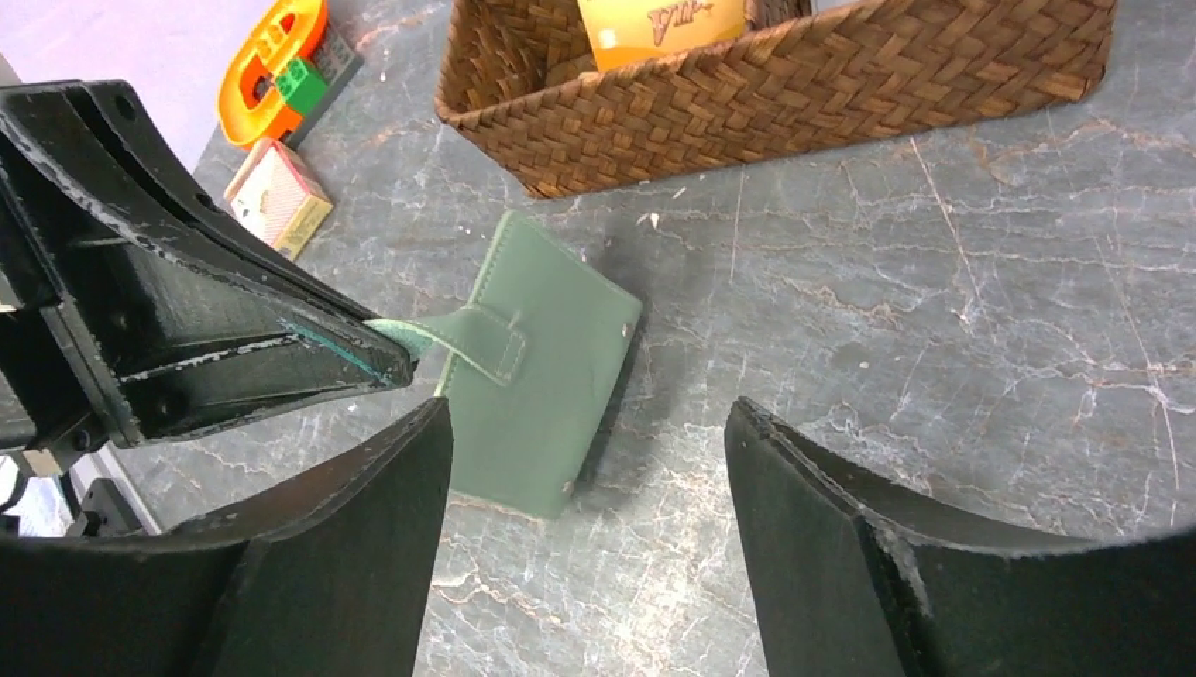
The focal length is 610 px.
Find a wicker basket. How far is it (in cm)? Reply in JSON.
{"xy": [790, 85], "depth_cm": 22.5}
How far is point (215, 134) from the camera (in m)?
0.582
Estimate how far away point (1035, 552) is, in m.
0.044
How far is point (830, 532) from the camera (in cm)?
8.3
